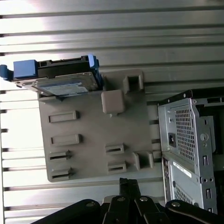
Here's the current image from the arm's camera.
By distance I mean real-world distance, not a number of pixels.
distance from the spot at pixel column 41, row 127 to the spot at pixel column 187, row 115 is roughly 281mm
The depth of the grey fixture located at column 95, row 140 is 373mm.
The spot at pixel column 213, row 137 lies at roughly 209mm from the camera.
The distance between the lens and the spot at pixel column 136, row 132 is 374mm.
